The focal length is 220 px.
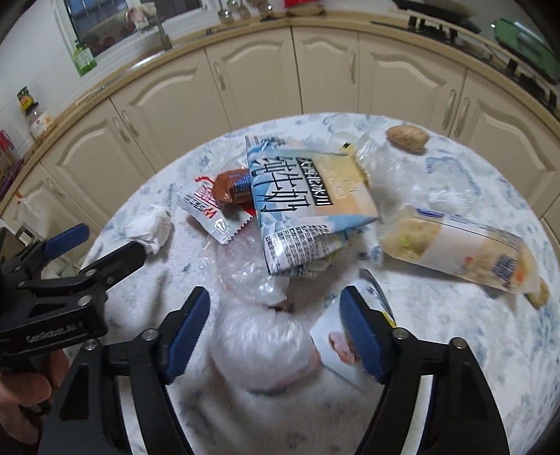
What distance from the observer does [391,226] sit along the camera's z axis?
116 mm

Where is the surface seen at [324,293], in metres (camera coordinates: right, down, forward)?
(0.028, 0.041, 0.133)

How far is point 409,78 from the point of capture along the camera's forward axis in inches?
19.58

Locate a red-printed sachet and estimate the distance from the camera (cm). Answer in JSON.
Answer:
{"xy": [213, 214], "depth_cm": 13.6}

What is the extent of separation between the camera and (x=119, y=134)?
0.703 meters

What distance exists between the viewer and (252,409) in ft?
0.319

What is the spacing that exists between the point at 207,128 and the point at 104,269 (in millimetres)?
1011

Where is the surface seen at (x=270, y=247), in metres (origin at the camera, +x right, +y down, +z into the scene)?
(-0.004, 0.008, 0.087)

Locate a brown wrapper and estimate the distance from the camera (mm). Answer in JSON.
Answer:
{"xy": [231, 187], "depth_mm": 122}

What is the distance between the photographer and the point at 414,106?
1.814ft

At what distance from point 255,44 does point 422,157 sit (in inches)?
37.57

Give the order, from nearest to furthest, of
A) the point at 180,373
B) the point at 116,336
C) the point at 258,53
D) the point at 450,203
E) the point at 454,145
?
the point at 180,373
the point at 116,336
the point at 450,203
the point at 454,145
the point at 258,53

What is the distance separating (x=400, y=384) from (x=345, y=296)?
5.9 cm

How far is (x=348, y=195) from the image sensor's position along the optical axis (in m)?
0.107

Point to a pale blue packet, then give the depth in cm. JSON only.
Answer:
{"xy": [307, 210], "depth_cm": 9.6}

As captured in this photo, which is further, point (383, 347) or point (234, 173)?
point (234, 173)

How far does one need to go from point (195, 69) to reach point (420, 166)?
92.8cm

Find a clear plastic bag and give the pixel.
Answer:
[257, 282]

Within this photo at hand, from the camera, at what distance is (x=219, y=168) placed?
8.49 inches

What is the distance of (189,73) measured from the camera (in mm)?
703

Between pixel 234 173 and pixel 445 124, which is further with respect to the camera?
pixel 445 124
